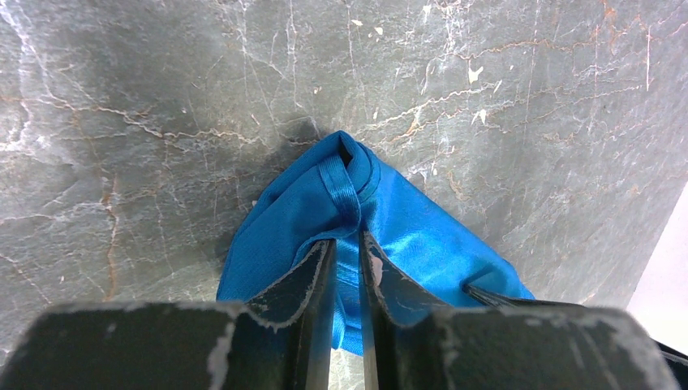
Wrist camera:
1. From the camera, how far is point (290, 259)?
The camera is 128 millimetres from point (290, 259).
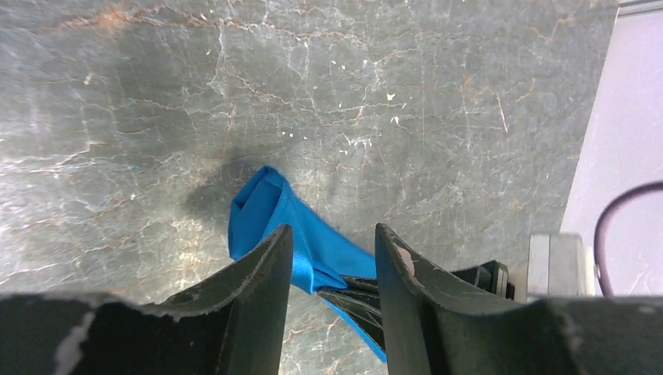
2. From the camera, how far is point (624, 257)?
The camera is 665 millimetres from point (624, 257).
